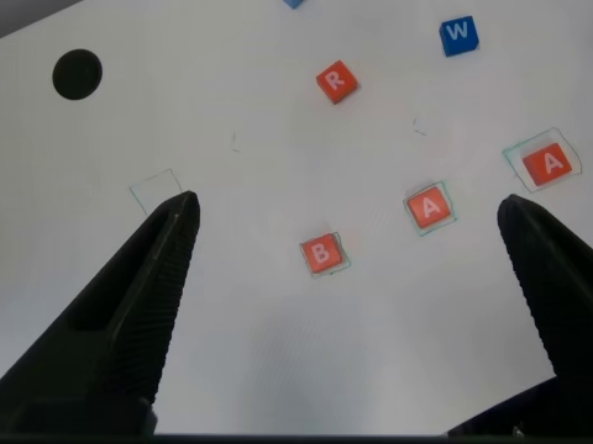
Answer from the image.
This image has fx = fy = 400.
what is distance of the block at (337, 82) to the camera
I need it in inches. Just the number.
15.4
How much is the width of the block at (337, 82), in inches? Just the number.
1.2
